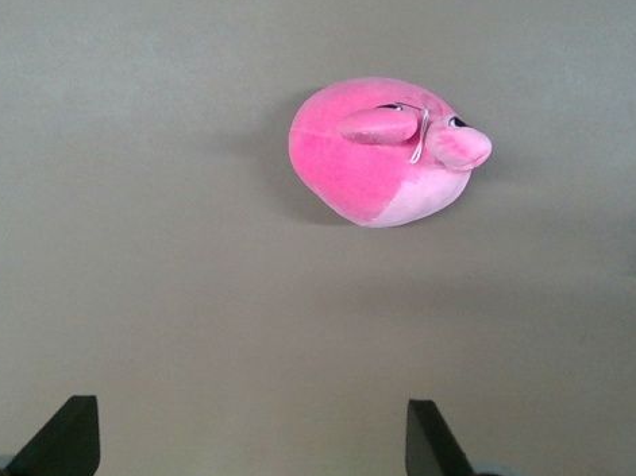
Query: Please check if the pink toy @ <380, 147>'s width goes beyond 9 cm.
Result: yep
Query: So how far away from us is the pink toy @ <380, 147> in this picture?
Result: That's 45.6 cm.
